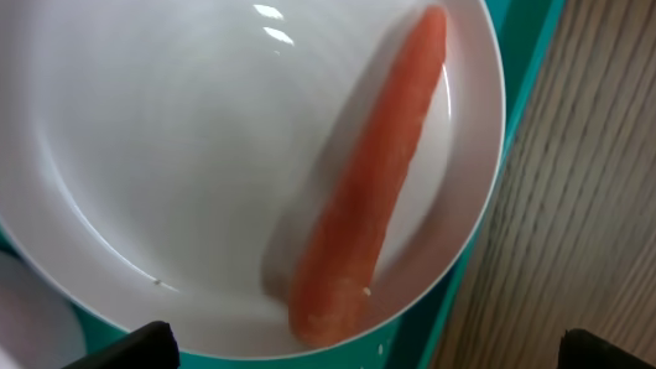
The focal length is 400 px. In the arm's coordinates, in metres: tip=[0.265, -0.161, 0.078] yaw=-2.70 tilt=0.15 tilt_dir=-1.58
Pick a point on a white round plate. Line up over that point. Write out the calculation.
White round plate: at (173, 91)
Where the gripper would land: (355, 235)
Error right in the picture ≈ -0.068 m
Error up in the picture ≈ 0.053 m
Picture right, in the arm's axes = (cos(yaw), sin(yaw)) = (cos(-2.70), sin(-2.70)) = (-0.904, -0.427)
Picture up, in the arm's axes = (-sin(yaw), cos(yaw)) = (0.427, -0.904)
Move = error right × picture right + error up × picture up = -0.068 × (-0.904, -0.427) + 0.053 × (0.427, -0.904) = (0.084, -0.019) m
Target = tip + move = (0.265, -0.161) + (0.084, -0.019) = (0.349, -0.180) m
Length of the move = √(0.084² + (-0.019)²) = 0.086 m
Already lined up (within 0.02 m)? 0.086 ≥ 0.02, so no
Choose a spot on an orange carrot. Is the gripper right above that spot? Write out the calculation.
Orange carrot: at (336, 268)
Where the gripper would land: (355, 235)
Error right in the picture ≈ -0.007 m
Error up in the picture ≈ -0.011 m
Picture right, in the arm's axes = (cos(yaw), sin(yaw)) = (cos(-2.70), sin(-2.70)) = (-0.904, -0.427)
Picture up, in the arm's axes = (-sin(yaw), cos(yaw)) = (0.427, -0.904)
Move = error right × picture right + error up × picture up = -0.007 × (-0.904, -0.427) + (-0.011) × (0.427, -0.904) = (0.002, 0.013) m
Target = tip + move = (0.265, -0.161) + (0.002, 0.013) = (0.267, -0.148) m
Length of the move = √(0.002² + 0.013²) = 0.013 m
Lined up (within 0.02 m)? 0.013 < 0.02, so yes
